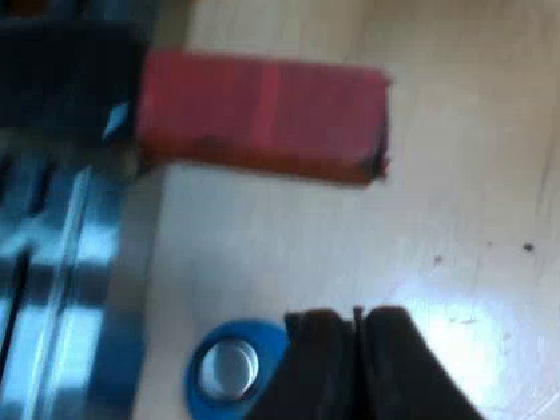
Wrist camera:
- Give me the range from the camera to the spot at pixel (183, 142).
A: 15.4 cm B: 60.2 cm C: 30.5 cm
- A
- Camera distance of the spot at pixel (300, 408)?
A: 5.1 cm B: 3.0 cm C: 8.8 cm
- C
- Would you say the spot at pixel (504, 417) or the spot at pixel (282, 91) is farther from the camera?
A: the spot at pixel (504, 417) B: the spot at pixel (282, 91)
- A
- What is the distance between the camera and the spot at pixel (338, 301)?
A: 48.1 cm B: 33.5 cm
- B
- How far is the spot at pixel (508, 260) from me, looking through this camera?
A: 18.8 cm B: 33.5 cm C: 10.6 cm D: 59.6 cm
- B
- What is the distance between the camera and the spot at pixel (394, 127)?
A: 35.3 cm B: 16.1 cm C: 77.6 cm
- A
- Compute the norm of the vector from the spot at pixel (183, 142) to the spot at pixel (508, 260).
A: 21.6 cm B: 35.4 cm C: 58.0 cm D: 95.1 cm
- A
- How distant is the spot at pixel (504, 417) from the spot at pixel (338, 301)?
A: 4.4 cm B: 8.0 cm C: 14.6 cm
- B
